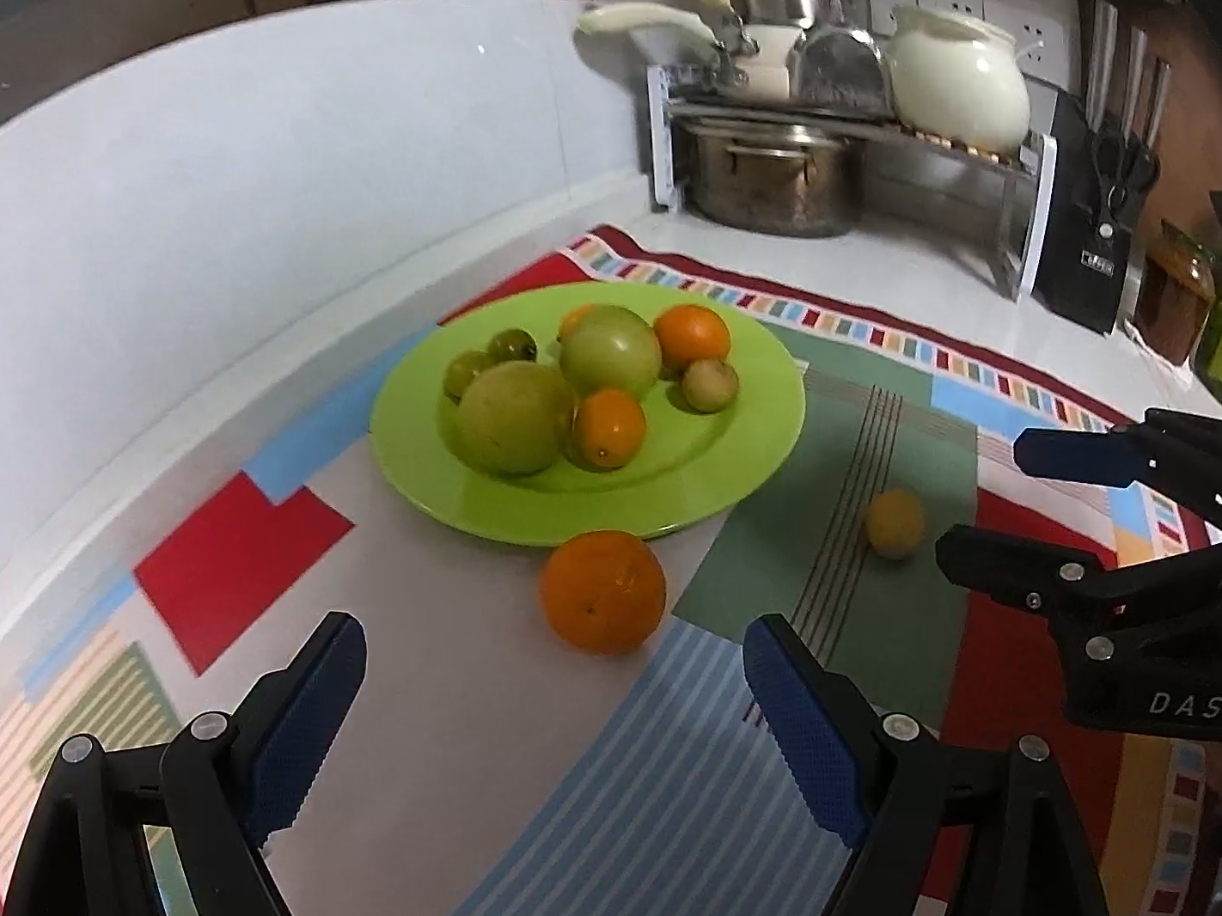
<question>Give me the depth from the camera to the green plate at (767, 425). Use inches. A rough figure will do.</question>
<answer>9</answer>
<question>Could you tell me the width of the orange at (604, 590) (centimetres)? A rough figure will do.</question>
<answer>4</answer>
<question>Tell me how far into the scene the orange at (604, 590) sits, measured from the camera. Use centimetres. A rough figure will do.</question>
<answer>16</answer>
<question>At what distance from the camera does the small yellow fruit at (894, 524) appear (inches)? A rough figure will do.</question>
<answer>7</answer>
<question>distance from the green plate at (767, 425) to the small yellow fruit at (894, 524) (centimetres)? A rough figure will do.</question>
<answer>8</answer>
